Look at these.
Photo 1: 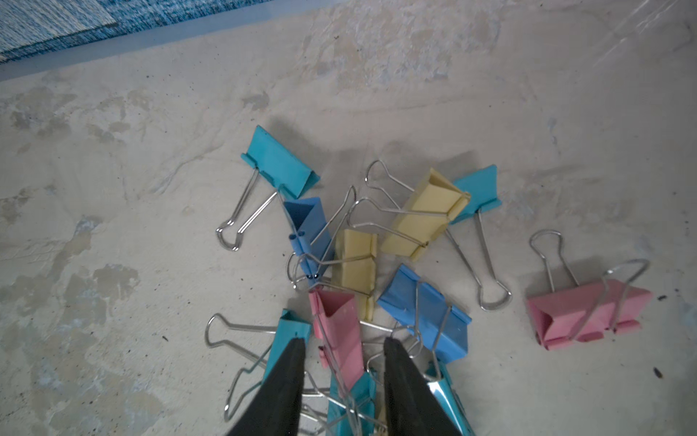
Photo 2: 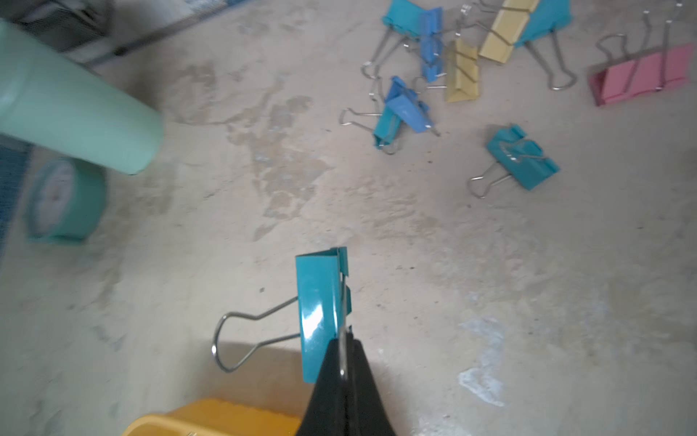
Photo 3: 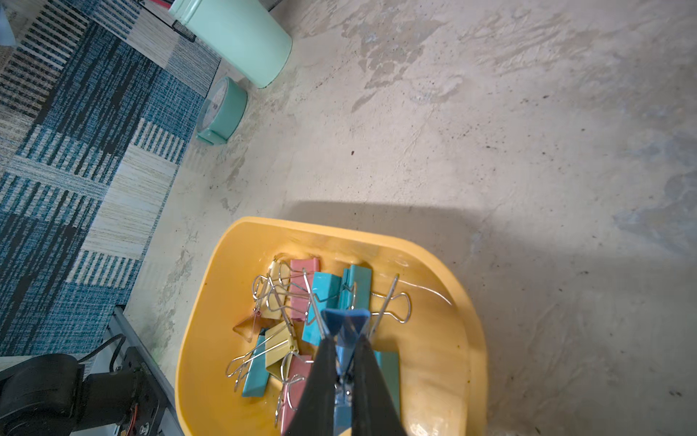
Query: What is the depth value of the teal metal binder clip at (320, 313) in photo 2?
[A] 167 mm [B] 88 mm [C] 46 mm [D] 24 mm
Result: B
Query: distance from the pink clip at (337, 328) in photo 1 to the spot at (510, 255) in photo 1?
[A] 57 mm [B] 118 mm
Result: B
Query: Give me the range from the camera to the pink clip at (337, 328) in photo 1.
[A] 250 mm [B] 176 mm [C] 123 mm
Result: C
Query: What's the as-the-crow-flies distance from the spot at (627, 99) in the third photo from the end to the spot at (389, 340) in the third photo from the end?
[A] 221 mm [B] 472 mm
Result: A
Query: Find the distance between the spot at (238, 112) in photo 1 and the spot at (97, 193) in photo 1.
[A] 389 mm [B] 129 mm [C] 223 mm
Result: B
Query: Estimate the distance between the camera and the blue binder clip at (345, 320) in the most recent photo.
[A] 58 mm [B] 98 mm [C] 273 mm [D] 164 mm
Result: B
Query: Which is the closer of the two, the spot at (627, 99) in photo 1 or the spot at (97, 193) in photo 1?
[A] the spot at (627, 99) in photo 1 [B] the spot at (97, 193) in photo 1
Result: A
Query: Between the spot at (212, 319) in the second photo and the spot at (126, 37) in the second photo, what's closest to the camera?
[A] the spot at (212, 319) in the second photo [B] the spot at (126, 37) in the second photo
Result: A
